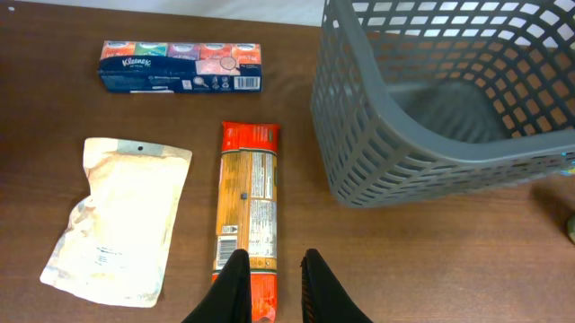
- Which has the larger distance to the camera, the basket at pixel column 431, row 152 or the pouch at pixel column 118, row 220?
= pouch
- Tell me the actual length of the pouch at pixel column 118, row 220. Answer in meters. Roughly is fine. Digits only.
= 0.23
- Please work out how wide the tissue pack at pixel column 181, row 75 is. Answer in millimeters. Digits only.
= 84
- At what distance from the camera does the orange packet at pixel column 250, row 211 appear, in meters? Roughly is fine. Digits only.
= 0.42
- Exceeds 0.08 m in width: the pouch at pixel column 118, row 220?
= yes
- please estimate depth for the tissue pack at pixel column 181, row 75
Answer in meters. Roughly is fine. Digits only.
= 0.49
